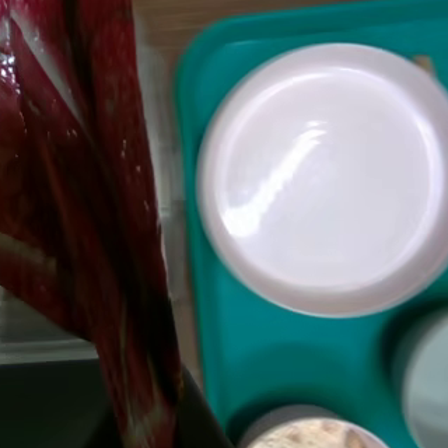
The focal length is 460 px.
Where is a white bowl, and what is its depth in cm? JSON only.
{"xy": [336, 156], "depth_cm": 32.5}
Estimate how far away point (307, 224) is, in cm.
32.8
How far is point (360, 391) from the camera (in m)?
0.338
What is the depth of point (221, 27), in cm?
31.3
